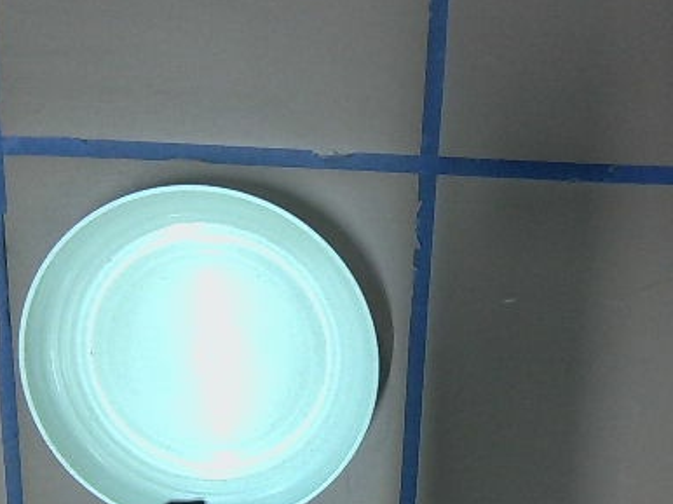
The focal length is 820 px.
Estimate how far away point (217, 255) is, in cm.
45.0
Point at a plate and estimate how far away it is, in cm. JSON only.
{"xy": [199, 360], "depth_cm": 46.6}
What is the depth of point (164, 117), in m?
0.439
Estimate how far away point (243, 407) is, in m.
0.472
